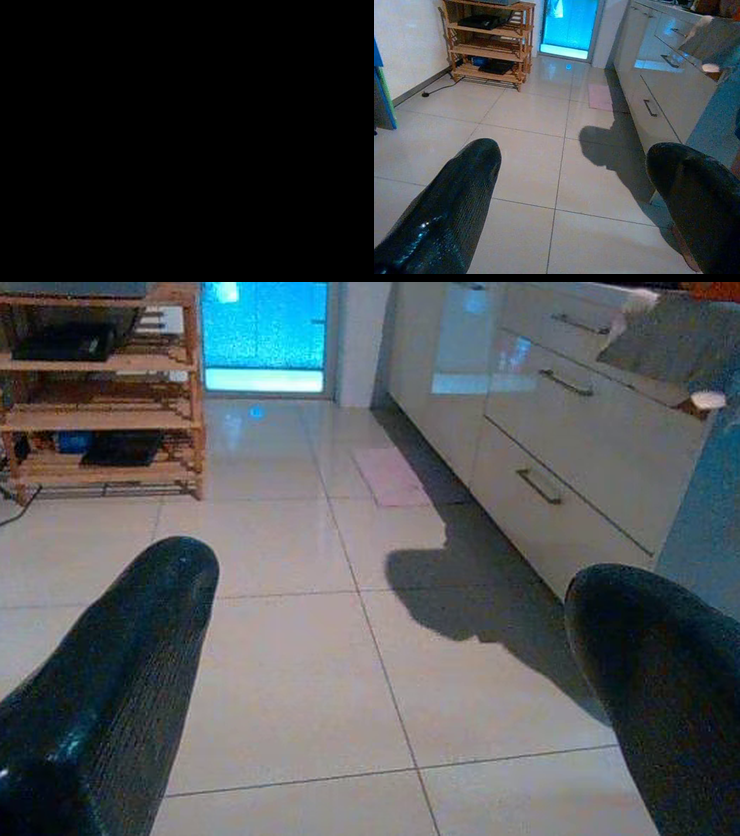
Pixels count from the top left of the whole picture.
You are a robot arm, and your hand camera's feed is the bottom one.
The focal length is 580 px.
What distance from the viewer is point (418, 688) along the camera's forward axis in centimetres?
112.5

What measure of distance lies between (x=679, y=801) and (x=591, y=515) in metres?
1.151

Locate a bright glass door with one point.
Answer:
(261,306)

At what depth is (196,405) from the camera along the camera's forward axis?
5.054 ft

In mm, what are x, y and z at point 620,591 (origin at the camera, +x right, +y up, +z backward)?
(39, -5, -92)

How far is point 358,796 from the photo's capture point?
0.922m

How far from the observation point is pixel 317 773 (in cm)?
95.0

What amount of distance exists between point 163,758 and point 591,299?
4.076 feet

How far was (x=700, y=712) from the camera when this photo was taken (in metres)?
0.074

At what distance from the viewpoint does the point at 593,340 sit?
1.113 m

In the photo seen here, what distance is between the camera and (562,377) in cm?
122.1

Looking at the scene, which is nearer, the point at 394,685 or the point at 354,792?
the point at 354,792

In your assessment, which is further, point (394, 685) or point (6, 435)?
point (6, 435)

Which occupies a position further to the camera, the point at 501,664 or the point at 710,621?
the point at 501,664

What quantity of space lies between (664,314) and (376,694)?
815 mm

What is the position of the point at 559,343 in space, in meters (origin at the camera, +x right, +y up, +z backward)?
(0.402, 0.457, -1.221)

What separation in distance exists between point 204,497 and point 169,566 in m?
1.662

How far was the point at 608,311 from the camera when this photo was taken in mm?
1062
